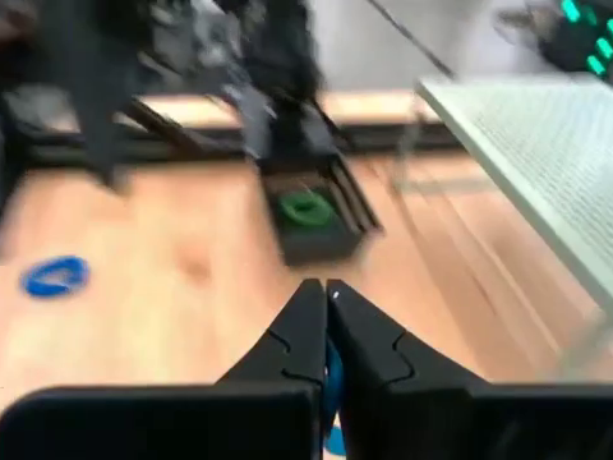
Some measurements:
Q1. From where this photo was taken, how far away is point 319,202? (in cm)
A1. 51.5 cm

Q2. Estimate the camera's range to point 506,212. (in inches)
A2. 22.1 in

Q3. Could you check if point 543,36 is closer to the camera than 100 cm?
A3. No

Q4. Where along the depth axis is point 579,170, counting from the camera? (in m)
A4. 0.364 m

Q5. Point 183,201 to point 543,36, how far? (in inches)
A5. 153.6 in

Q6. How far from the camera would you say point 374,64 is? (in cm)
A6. 296.8 cm

